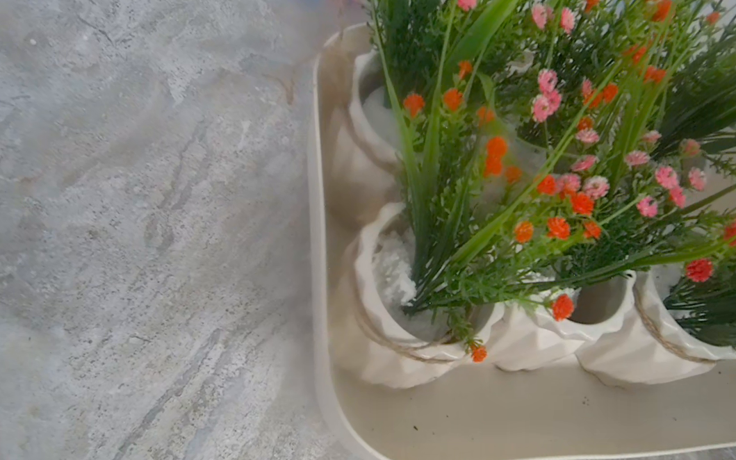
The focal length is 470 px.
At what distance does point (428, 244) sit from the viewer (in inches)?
9.37

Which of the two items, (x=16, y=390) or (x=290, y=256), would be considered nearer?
(x=16, y=390)

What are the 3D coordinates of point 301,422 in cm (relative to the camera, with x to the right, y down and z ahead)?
(-4.0, 10.8, 26.6)

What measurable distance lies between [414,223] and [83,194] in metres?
0.21

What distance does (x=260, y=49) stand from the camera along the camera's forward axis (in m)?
0.38

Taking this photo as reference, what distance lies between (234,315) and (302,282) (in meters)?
0.05

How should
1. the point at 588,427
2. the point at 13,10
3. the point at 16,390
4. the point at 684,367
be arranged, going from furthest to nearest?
the point at 13,10 > the point at 588,427 > the point at 684,367 > the point at 16,390

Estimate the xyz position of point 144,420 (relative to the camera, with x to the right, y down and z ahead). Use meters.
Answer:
(-0.123, 0.099, 0.245)

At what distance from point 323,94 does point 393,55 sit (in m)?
0.04

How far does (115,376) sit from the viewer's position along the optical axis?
251mm

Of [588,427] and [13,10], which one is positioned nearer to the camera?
[588,427]

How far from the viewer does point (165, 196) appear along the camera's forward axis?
305 mm

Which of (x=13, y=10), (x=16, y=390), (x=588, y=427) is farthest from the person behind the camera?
(x=13, y=10)

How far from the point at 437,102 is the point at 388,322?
95 mm

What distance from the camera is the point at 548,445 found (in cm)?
29.9

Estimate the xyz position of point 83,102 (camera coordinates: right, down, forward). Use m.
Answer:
(-0.188, -0.077, 0.318)

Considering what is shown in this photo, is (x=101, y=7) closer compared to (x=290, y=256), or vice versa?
(x=290, y=256)

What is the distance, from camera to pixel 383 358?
234 mm

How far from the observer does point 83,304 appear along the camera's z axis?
0.26 meters

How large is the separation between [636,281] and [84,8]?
41.0 cm

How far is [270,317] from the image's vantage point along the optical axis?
0.29m

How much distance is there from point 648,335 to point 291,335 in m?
0.22

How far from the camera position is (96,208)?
29.0 cm
